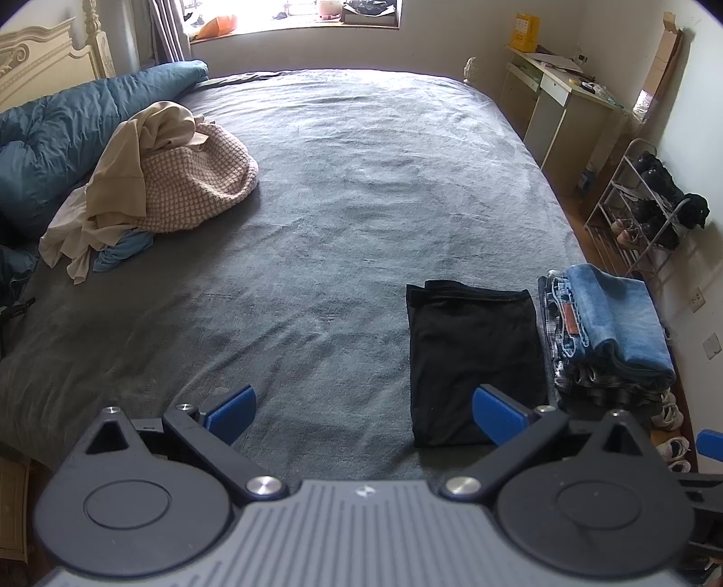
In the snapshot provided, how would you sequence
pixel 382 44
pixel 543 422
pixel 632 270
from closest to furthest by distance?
pixel 543 422, pixel 632 270, pixel 382 44

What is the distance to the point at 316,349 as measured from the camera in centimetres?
53.5

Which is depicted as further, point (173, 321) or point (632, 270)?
point (632, 270)

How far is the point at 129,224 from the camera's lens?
63.8cm

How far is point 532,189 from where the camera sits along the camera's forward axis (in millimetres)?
821

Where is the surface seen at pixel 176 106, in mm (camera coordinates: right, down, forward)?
(-468, -512, 632)

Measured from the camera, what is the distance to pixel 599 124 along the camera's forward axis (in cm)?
114.4

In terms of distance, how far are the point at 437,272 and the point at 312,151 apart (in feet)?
1.70

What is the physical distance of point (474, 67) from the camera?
49.68 inches

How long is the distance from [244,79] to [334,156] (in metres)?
0.92

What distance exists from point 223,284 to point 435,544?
63.0 centimetres

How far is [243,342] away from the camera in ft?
1.77

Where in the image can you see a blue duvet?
(58, 136)

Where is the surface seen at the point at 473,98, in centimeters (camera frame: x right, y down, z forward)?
(47.2, -91.1, 117.9)

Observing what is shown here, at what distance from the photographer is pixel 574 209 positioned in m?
1.50

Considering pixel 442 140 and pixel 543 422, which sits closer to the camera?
pixel 543 422

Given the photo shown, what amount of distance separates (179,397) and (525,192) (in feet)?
3.10

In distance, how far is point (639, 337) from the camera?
0.40m
